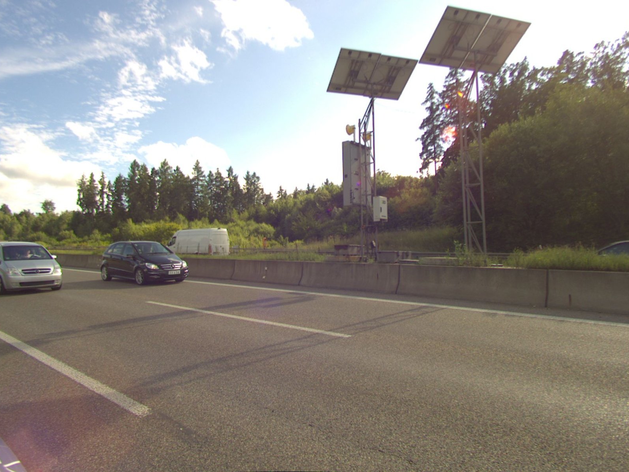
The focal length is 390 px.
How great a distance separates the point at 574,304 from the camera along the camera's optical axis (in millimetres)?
8526

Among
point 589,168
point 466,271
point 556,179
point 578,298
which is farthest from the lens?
point 556,179

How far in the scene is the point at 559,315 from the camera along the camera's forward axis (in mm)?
7854

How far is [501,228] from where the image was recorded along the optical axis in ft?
98.0

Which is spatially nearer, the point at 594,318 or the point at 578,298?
the point at 594,318

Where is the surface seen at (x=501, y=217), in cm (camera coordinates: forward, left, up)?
(3023, -1390, 136)

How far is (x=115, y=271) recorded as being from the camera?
47.9ft

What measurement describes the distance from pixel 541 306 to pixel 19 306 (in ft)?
40.2

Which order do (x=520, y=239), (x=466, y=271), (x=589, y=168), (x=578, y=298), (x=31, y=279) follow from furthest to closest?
(x=520, y=239), (x=589, y=168), (x=31, y=279), (x=466, y=271), (x=578, y=298)

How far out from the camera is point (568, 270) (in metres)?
8.72

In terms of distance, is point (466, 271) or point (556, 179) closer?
point (466, 271)

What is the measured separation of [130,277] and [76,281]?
3.47 m

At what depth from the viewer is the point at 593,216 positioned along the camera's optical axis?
2980cm

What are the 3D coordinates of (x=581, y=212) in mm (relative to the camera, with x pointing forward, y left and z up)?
(29683, -19292, 1656)

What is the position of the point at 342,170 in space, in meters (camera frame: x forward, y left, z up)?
(12.62, -0.88, 2.05)

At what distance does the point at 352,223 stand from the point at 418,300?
1661 inches

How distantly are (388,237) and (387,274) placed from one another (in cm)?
2933

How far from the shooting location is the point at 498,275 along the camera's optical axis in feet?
31.3

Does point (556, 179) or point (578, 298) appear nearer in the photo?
point (578, 298)

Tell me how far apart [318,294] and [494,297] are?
175 inches

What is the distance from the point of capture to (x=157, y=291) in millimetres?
12336

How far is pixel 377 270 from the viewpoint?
1150 centimetres

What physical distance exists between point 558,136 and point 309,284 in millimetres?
22603
